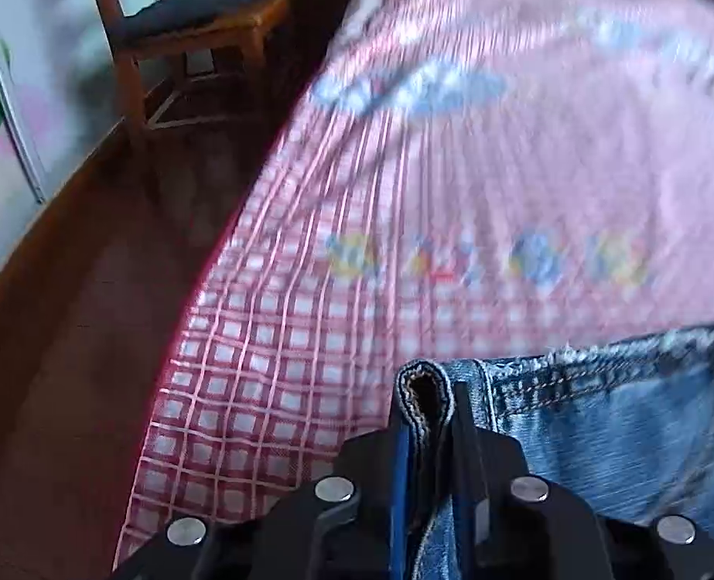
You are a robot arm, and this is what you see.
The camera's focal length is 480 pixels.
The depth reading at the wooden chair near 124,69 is 91 centimeters.
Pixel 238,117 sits 108 centimeters from the camera.
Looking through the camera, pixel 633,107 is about 37 centimeters away.
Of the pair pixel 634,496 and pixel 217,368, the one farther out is pixel 217,368.
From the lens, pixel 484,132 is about 33 centimeters away.
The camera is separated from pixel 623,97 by 39 centimeters.
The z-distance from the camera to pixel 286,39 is 111 centimeters.
